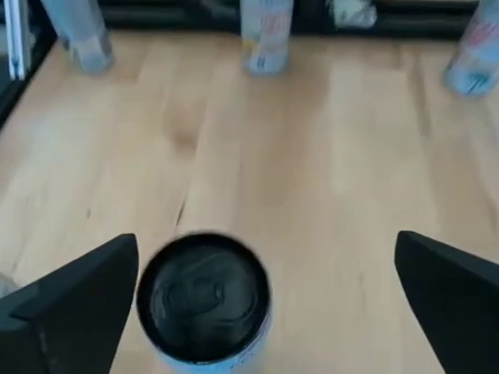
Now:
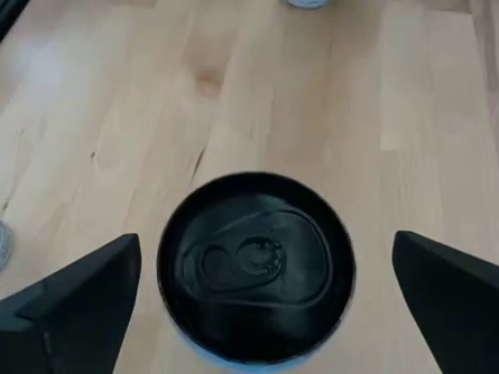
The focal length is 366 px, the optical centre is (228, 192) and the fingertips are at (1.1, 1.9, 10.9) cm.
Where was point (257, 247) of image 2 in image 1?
[204, 284]
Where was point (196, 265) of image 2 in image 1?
[164, 299]
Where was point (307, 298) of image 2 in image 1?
[240, 317]
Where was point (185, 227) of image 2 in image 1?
[156, 274]
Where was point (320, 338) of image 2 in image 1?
[247, 341]
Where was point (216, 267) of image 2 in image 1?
[177, 298]
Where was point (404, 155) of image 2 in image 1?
[353, 196]
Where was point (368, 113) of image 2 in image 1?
[322, 162]
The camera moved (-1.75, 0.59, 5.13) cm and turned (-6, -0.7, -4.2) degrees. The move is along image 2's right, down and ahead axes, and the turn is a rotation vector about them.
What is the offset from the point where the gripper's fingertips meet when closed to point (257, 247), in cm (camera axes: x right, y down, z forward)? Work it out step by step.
In image 1: (204, 284)
Lens distortion: small
Corrected for the turn = (204, 284) rotated by (6, 0.7, 4.2) degrees = (204, 242)
Shift in x = 204 - 257 = -53 px
Pixels from centre = 204 - 228 = -24 px
Depth = (focal length * move right - pixels from centre * move ahead) / shift = (366 * (-1.75) - (-24) * 5.13) / (-53) = (-640.5 - (-123.12)) / (-53) = -517.38 / (-53) = 9.8 cm
Right of the camera = (x - centre x) * depth / focal length = (257 - 228) * 9.8 / 366 = 0.8 cm
Down from the camera = (y - centre y) * depth / focal length = (247 - 192) * 9.8 / 366 = 1.5 cm
From the fingertips = (right, down, depth) - fingertips = (0.8, 1.5, 9.8) - (1.1, 1.9, 10.9) = (-0.3, -0.4, -1.1) cm
Between the fingers? yes
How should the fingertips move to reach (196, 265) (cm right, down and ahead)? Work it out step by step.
In image 1: (164, 299)
Lens distortion: small
Corrected for the turn = (164, 299) rotated by (6, 0.7, 4.2) degrees = (164, 254)
Shift in x = 164 - 196 = -32 px
Pixels from centre = 164 - 228 = -64 px
Depth = (focal length * move right - pixels from centre * move ahead) / shift = (366 * (-1.75) - (-64) * 5.13) / (-32) = (-640.5 - (-328.32)) / (-32) = -312.18 / (-32) = 9.8 cm
Right of the camera = (x - centre x) * depth / focal length = (196 - 228) * 9.8 / 366 = -0.9 cm
Down from the camera = (y - centre y) * depth / focal length = (265 - 192) * 9.8 / 366 = 2.0 cm
From the fingertips = (right, down, depth) - fingertips = (-0.9, 2.0, 9.8) - (1.1, 1.9, 10.9) = (-2.0, 0.1, -1.1) cm
Between the fingers? yes
